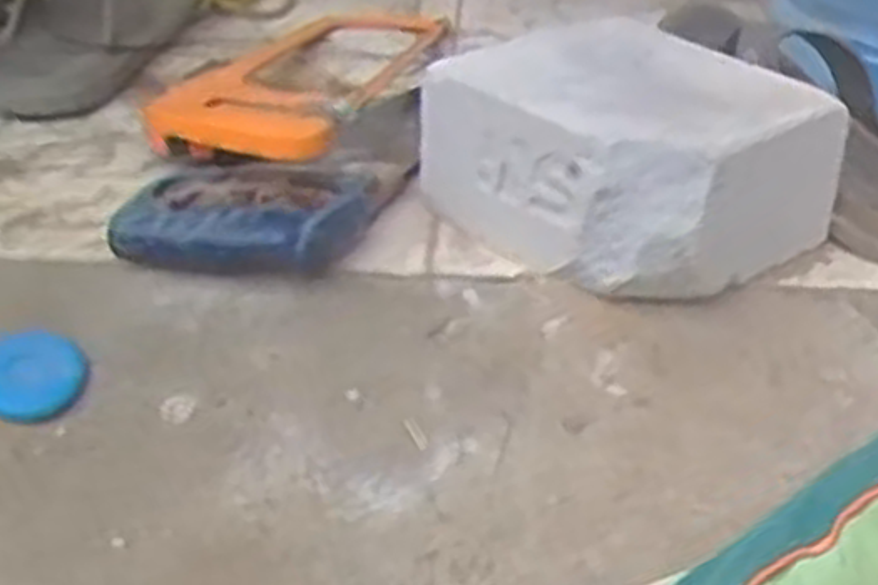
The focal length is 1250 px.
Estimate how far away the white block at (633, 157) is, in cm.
77.4
